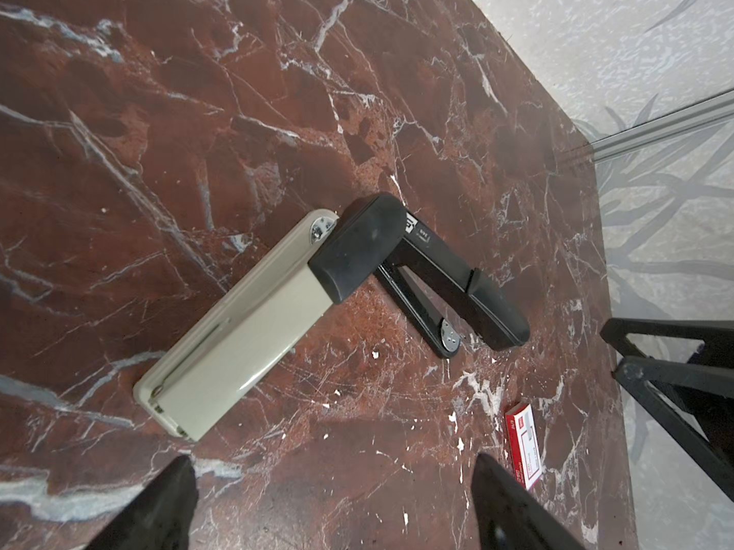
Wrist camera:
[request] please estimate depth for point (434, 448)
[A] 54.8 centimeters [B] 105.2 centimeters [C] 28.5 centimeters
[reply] [C]
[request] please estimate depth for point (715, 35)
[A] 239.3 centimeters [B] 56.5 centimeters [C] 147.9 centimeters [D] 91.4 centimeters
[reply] [B]
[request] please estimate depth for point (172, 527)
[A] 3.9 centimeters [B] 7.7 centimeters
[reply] [B]
